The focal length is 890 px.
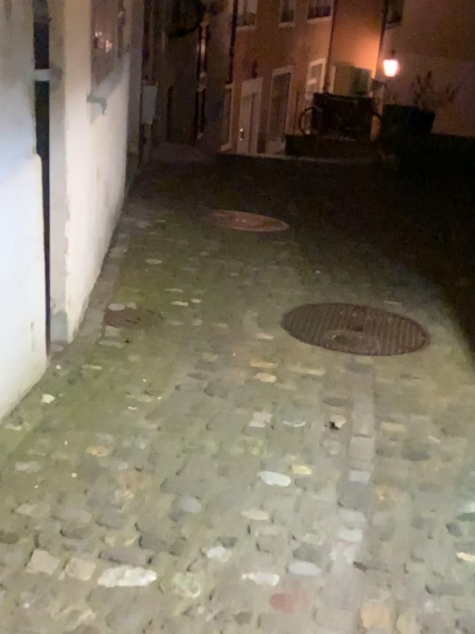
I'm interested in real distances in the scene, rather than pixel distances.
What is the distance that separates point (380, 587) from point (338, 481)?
22.1 inches

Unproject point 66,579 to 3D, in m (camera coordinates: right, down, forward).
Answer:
(-0.41, 0.63, 2.11)

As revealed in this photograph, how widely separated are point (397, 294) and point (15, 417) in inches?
97.7

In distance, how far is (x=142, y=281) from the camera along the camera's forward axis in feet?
14.8

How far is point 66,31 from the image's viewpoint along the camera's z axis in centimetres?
321

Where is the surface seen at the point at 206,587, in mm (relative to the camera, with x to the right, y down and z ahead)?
(-75, 656, 2141)

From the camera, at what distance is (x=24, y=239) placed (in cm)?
293

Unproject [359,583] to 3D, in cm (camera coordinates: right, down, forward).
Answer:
(31, 67, 221)

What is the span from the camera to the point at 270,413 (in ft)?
10.4

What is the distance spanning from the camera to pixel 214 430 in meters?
3.00

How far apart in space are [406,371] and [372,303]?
90cm

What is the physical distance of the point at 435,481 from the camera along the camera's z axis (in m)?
2.79

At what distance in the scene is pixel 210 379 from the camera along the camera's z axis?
3424 mm

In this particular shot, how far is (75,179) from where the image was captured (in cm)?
351

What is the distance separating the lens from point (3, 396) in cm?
290
